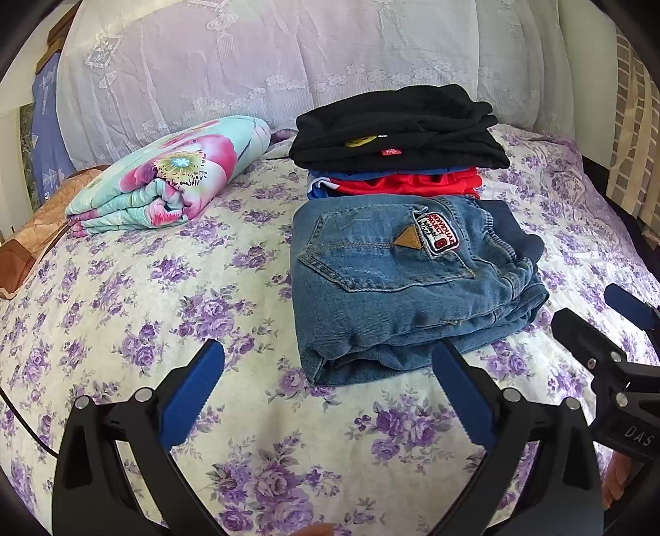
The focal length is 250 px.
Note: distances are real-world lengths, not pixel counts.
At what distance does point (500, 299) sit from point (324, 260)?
13.6 cm

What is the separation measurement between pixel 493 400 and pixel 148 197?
463 mm

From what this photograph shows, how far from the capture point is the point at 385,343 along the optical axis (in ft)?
0.504

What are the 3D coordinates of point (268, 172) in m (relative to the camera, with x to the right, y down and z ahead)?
(-0.129, -0.215, 0.516)

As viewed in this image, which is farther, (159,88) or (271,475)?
(159,88)

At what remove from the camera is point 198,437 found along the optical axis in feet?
0.428

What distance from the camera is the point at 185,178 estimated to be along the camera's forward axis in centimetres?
32.0

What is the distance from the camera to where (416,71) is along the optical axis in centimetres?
46.8

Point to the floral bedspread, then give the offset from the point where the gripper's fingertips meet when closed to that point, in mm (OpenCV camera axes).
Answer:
(144, 313), offset (-182, 8, 73)

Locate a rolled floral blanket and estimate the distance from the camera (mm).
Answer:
(165, 186), 314 mm

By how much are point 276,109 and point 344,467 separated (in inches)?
29.85

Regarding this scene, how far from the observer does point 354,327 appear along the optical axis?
138 millimetres

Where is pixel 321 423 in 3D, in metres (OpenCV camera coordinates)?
(-0.004, 0.099, 0.144)

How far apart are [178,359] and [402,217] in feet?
0.760

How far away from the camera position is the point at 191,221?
13.83 inches

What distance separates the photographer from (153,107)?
20.96 inches

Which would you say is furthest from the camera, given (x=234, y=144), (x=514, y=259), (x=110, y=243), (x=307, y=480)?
(x=234, y=144)

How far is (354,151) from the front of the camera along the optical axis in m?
0.246

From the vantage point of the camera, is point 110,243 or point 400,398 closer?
point 400,398
